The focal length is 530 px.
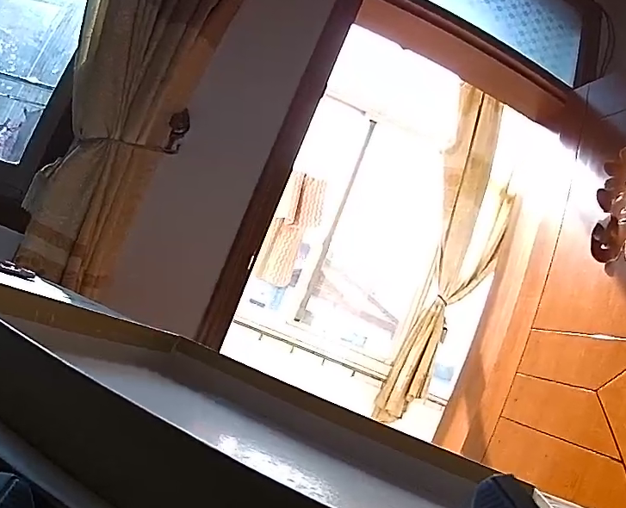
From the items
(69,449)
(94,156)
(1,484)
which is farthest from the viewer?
(94,156)

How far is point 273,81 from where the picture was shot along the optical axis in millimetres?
1240

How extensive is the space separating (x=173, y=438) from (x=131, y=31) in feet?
3.907

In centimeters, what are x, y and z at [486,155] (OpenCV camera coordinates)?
(73.3, -42.5, 212.5)

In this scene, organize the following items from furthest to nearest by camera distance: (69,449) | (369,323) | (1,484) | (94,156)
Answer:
(369,323) → (94,156) → (69,449) → (1,484)

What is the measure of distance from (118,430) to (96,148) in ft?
3.539

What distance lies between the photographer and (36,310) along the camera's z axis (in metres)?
0.251

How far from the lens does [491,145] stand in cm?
213.0

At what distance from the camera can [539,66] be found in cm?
142.3

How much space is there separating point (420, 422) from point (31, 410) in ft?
6.362

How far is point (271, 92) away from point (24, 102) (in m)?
0.663

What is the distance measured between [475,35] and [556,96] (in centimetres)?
32.7

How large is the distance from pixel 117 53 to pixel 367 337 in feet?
4.711

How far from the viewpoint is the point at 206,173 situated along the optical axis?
1.188 metres

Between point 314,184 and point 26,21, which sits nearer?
point 26,21

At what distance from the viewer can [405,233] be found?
7.060 feet

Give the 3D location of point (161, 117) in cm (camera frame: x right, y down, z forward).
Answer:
(-33.5, -31.7, 114.2)

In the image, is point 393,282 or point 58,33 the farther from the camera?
point 393,282

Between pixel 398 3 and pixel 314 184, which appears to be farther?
pixel 314 184

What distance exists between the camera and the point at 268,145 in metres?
1.223

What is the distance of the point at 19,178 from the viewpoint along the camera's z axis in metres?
1.109

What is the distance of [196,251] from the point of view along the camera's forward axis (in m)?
1.168

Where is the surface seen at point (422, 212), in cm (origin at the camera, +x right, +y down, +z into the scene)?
(45.5, -17.9, 217.2)
